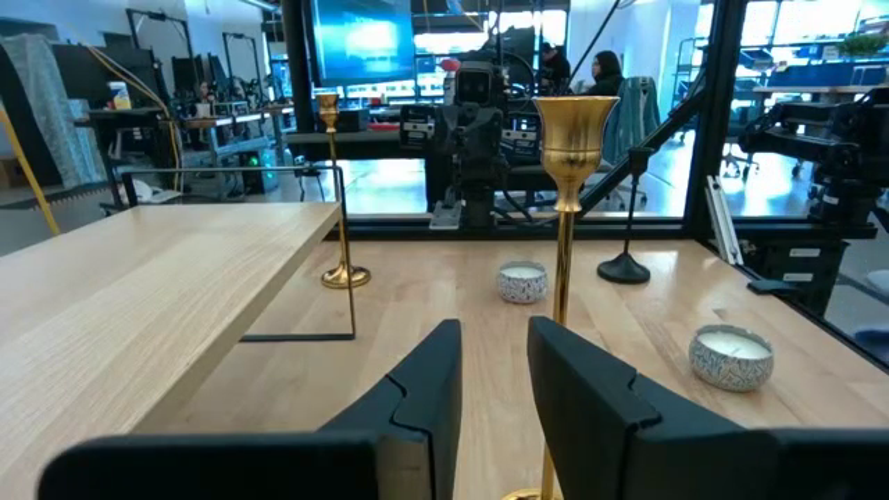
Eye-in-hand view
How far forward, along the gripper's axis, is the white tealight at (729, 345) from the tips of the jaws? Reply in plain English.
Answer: Projected onto the approach axis, the distance from the fingertips to the white tealight at (729, 345) comes to 24.1 centimetres.
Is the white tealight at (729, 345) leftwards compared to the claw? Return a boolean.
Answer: false
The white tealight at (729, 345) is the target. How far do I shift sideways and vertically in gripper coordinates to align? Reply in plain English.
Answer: To line the gripper up with the white tealight at (729, 345) in its own frame, it should move 23.3 centimetres right and 15.0 centimetres down.
